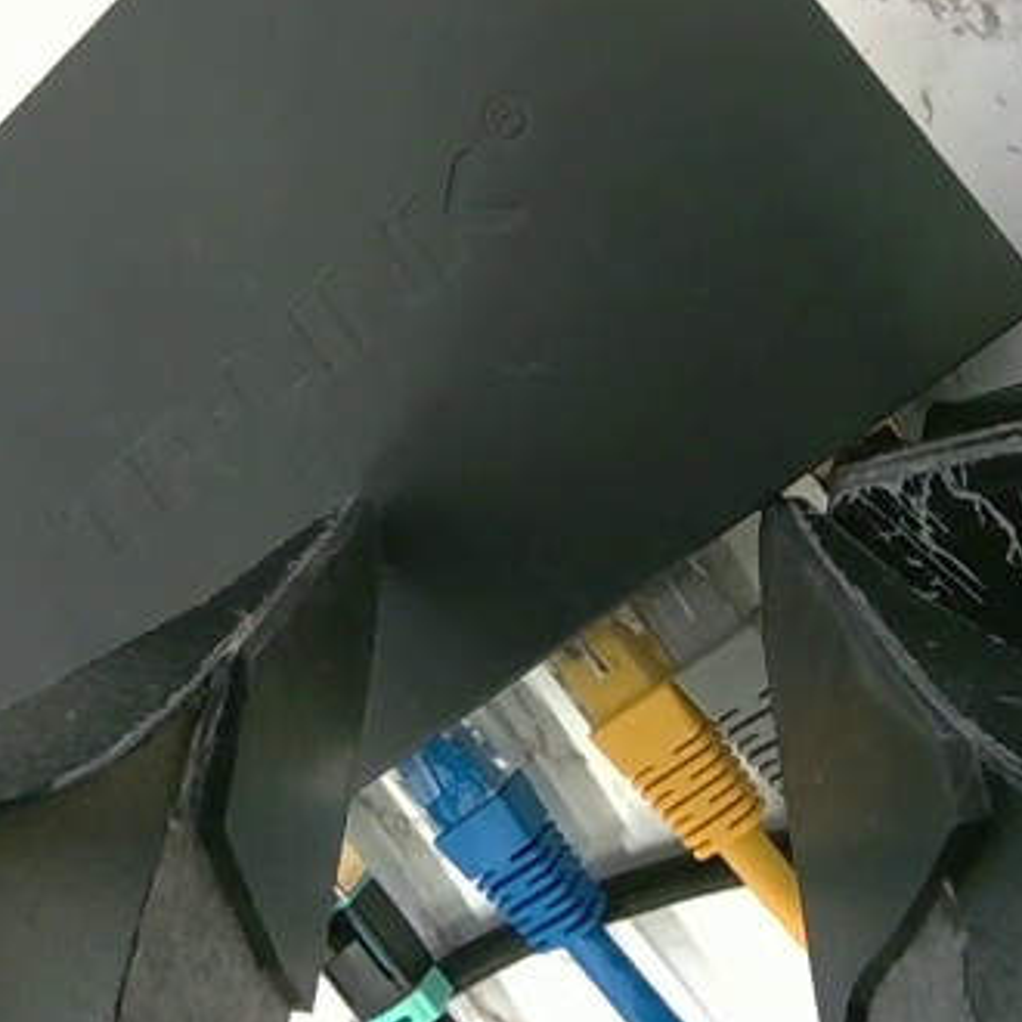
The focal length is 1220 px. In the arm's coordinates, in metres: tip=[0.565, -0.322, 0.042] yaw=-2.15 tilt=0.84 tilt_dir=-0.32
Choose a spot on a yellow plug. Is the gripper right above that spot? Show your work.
Yellow plug: at (645, 726)
Spot straight below the gripper: (564, 518)
Offset right in the picture ≈ 0.008 m
Offset up in the picture ≈ -0.028 m
Picture right, in the arm's axes = (cos(yaw), sin(yaw)) = (cos(-2.15), sin(-2.15)) = (-0.547, -0.837)
Picture up, in the arm's axes = (-sin(yaw), cos(yaw)) = (0.837, -0.547)
Move = offset right × picture right + offset up × picture up = 0.008 × (-0.547, -0.837) + (-0.028) × (0.837, -0.547) = (-0.028, 0.009) m
Target = tip + move = (0.565, -0.322) + (-0.028, 0.009) = (0.537, -0.313) m
Length of the move = √((-0.028)² + 0.009²) = 0.029 m
Lined up (within 0.02 m)? 0.029 ≥ 0.02, so no
